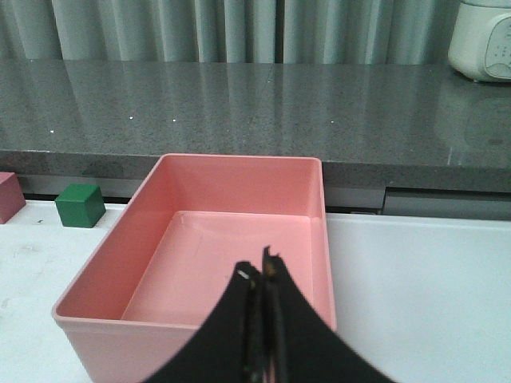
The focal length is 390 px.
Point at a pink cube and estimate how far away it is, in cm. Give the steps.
Pixel: (13, 207)
Endpoints: (12, 172), (12, 216)
Apparent size = 216 - 172 = 44 px
Actual size: about 7.1 cm
Depth = focal length * actual size / apparent size = 390 * 7.1 / 44 = 62.9 cm
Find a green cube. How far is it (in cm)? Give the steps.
Pixel: (81, 207)
Endpoints: (79, 227), (81, 185)
Apparent size = sqrt((81 - 79)^2 + (227 - 185)^2) = 42 px
Actual size: about 6.6 cm
Depth = focal length * actual size / apparent size = 390 * 6.6 / 42 = 61.3 cm
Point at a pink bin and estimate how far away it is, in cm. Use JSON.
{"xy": [204, 213], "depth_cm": 63.2}
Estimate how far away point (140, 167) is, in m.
0.626
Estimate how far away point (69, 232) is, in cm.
60.5
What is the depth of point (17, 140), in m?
0.667
